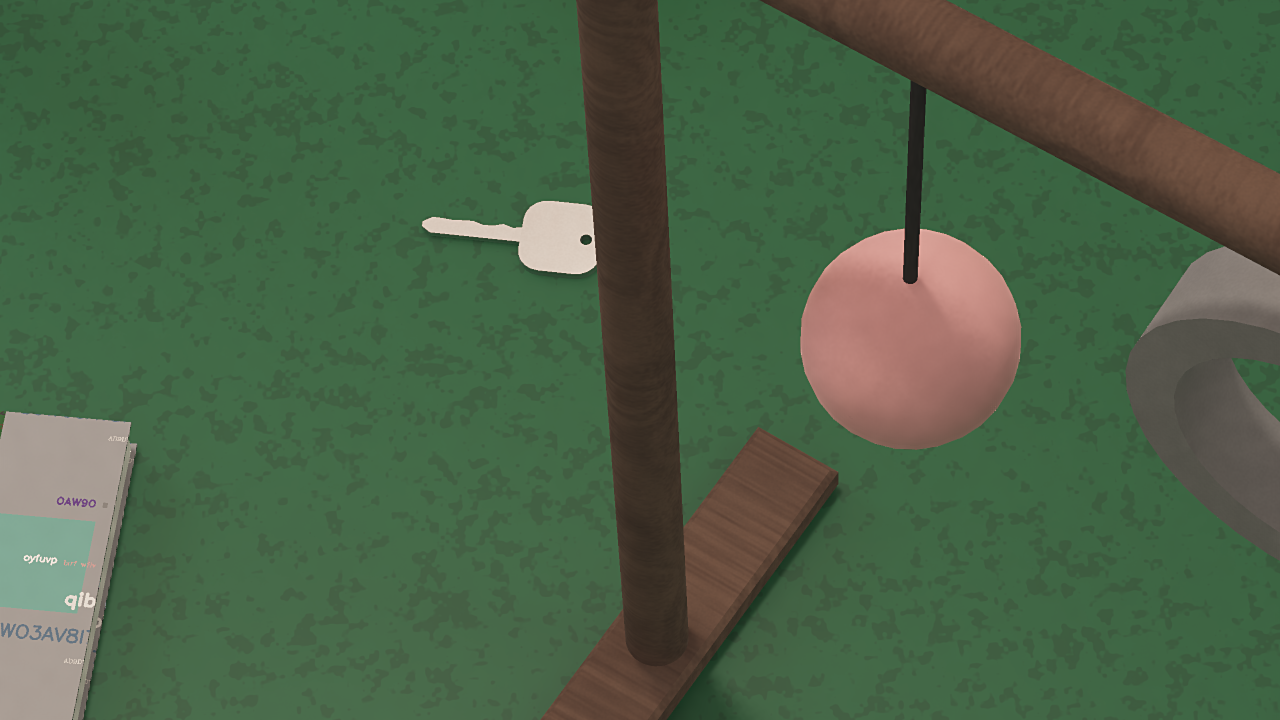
Prompt: Tell me the distance between the key at (x=537, y=238) and the ball at (x=910, y=341). In meters, please. Leave out the unit.
Response: 0.38

Prompt: Distance of the ball at (x=910, y=341) from the lens (meters)? Leave out the unit.
Response: 1.05

Prompt: From this vantage point, how far off is the spot at pixel (x=598, y=420) (meters)? Leave out the unit.
Response: 1.38

Prompt: Is the key at (x=537, y=238) less than 3.1 m out from the lens?
Response: yes

Prompt: Quick one: depth of the spot at pixel (x=902, y=680) (meters)? Leave out the unit.
Response: 1.33

Prompt: The spot at pixel (x=1095, y=135) is it farther from camera than the spot at pixel (x=625, y=452)?
Response: no

Prompt: Is distance camera to the spot at pixel (x=430, y=322) smaller than 0.8 m?
Response: no

Prompt: Give the depth of the spot at pixel (x=630, y=402) relative to the camera. In meters, please. Leave out the unit.
Response: 1.19

